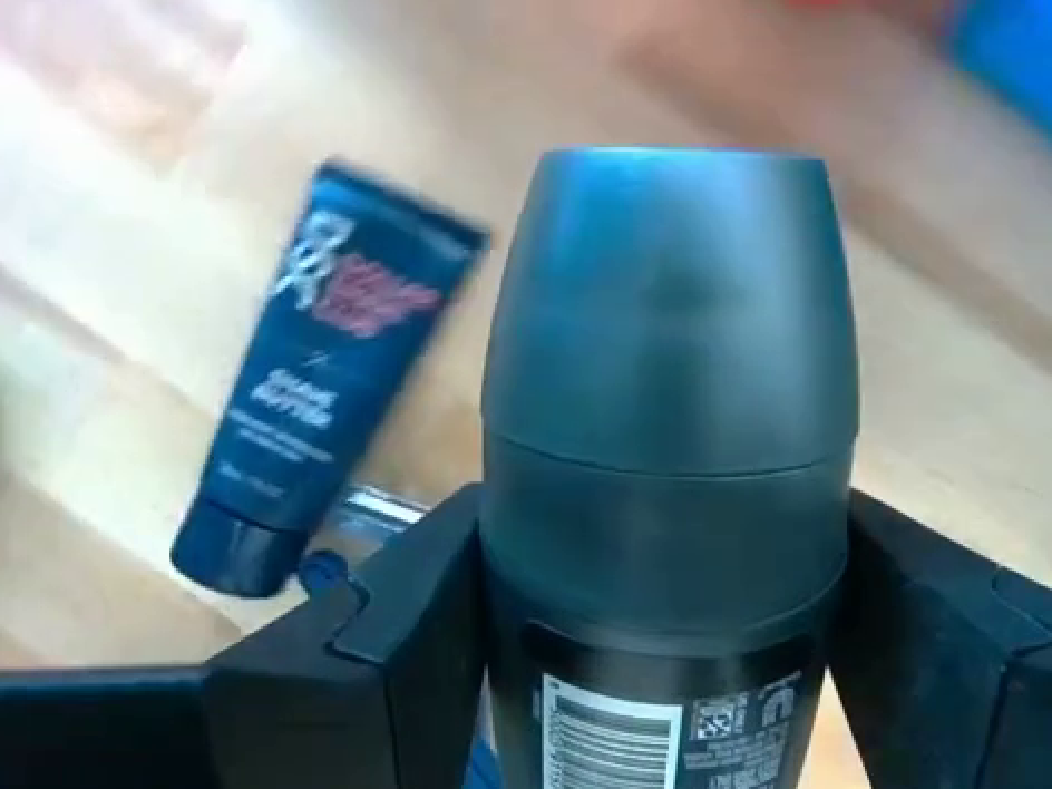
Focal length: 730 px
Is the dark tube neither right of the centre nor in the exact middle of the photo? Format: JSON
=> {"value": "yes"}
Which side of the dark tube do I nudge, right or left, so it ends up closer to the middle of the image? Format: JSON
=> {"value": "left"}
